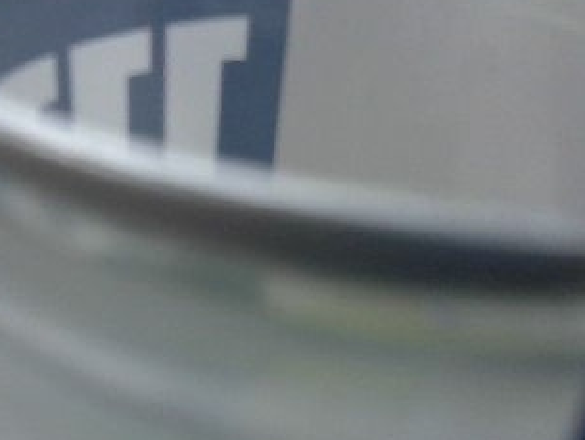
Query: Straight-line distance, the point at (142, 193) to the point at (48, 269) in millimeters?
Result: distance from the point at (142, 193) to the point at (48, 269) is roughly 14 millimeters
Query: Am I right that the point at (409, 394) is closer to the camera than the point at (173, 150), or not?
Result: Yes.
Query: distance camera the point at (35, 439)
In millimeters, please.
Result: The depth of the point at (35, 439) is 94 millimeters.
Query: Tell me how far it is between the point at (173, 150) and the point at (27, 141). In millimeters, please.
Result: distance from the point at (173, 150) to the point at (27, 141) is roughly 84 millimeters
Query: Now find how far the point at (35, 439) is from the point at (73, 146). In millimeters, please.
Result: A string stretched from the point at (73, 146) to the point at (35, 439) would measure 34 millimeters.
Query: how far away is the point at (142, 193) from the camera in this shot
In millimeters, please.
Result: The depth of the point at (142, 193) is 81 millimeters.
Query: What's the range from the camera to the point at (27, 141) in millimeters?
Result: Measured from the camera, the point at (27, 141) is 84 millimeters away.
